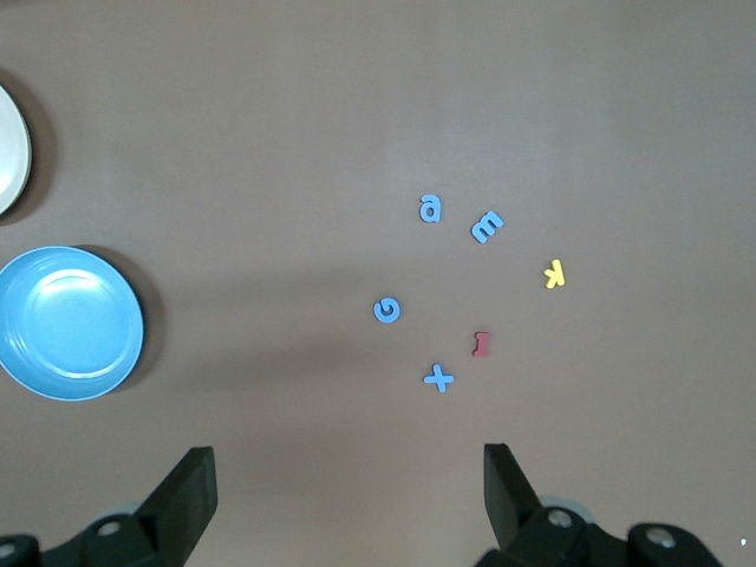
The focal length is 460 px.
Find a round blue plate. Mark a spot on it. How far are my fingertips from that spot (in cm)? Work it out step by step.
Where the fingertips would meet: at (350, 451), depth: about 16.4 cm
Round blue plate: at (70, 321), depth: about 58.5 cm
Ahead = object depth - fingertip depth = 58.5 - 16.4 = 42.1 cm
Right of the fingertips: about -39.0 cm
Down from the fingertips: about -1.3 cm
Total distance = sqrt(ahead^2 + right^2 + down^2) = sqrt(42.1^2 + (-39.0)^2 + (-1.3)^2) = 57.4 cm
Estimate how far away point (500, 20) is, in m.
0.535
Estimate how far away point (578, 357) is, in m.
0.588
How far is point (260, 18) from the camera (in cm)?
53.9
